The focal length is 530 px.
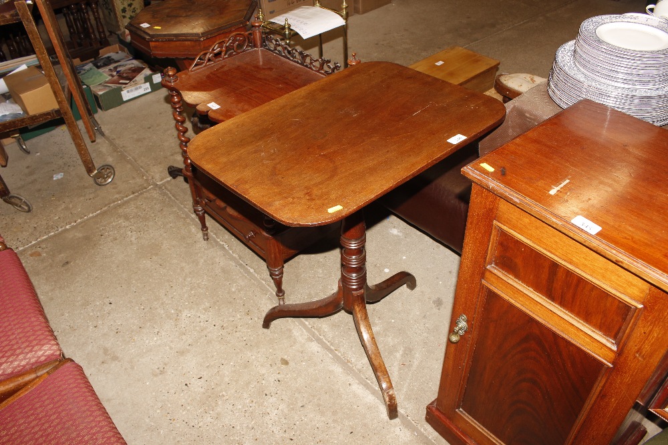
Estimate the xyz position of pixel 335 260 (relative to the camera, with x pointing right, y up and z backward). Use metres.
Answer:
(0.01, -0.19, -2.66)

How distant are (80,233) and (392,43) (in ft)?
10.2

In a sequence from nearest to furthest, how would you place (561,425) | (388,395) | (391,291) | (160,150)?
1. (561,425)
2. (388,395)
3. (391,291)
4. (160,150)

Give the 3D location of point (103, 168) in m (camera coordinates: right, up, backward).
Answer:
(-1.40, 0.33, -3.21)

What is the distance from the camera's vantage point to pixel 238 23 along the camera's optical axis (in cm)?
305

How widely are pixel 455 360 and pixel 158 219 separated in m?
1.95

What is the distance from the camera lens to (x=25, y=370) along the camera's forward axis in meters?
1.60

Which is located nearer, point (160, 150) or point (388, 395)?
point (388, 395)

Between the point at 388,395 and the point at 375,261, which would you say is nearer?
the point at 388,395

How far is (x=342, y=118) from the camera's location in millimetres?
1774

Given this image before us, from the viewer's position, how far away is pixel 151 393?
2115 millimetres

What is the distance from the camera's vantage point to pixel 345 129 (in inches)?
67.6

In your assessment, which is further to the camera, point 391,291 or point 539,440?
point 391,291

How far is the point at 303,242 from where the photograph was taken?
2383mm

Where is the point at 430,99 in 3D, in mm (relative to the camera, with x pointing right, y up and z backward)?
(340, 433, -1855)

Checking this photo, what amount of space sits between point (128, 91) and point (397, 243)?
96.6 inches

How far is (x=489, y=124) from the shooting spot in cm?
169

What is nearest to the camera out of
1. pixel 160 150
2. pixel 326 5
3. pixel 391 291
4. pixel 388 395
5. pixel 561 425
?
pixel 561 425

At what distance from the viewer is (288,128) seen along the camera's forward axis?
1744 millimetres

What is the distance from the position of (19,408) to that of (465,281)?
4.21 feet

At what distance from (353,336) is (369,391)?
28cm

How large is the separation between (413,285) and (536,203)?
144 cm

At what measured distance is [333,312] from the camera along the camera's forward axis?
2209 millimetres
